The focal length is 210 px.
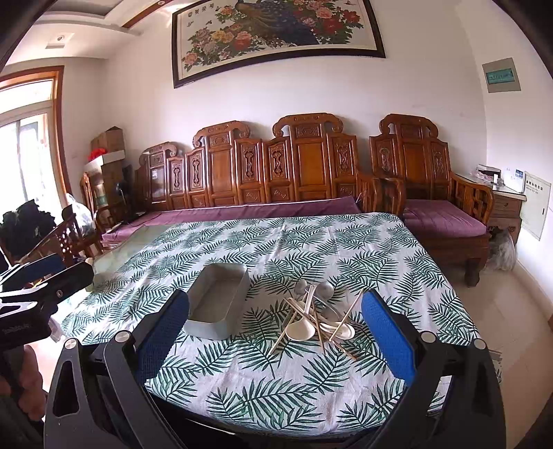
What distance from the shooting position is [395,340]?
0.07 m

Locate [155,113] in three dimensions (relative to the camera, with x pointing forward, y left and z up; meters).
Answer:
(1.591, 1.165, 1.161)

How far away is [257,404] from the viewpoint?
249 millimetres

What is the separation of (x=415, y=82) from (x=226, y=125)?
1.59 meters

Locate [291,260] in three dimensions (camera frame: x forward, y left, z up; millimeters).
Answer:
(626, -48, -82)

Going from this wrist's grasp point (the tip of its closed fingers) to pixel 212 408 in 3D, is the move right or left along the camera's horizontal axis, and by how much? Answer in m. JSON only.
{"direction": "left", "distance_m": 0.101}

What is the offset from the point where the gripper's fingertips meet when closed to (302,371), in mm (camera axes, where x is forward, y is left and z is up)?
(173, -45, -196)

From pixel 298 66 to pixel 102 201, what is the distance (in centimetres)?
212.8

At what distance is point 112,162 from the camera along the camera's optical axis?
1.59 meters

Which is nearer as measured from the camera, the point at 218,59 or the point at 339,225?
the point at 339,225

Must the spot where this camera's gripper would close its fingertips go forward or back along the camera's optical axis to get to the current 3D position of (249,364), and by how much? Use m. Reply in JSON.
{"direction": "forward", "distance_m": 0.195}

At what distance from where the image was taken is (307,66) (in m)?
1.24

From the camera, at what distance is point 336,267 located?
56.5cm

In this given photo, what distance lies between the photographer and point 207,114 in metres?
1.54

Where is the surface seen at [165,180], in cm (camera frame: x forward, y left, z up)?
(176.6, 102.8, 49.4)

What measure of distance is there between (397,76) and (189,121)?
177.9cm

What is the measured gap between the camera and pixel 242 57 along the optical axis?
49.88 inches

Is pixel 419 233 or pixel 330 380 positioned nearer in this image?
pixel 330 380

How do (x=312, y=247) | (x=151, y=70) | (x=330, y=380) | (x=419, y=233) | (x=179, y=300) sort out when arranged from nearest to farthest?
(x=179, y=300) → (x=330, y=380) → (x=312, y=247) → (x=419, y=233) → (x=151, y=70)

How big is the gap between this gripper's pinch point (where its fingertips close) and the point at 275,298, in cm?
37.6

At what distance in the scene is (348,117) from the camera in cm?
135.3

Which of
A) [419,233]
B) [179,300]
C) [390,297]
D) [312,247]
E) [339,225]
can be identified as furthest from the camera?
[419,233]

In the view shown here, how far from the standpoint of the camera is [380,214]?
0.85 metres

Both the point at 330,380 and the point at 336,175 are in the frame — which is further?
the point at 336,175

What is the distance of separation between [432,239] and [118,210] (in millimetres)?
2409

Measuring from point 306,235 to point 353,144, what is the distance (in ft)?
3.27

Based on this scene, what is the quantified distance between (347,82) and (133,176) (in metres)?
2.21
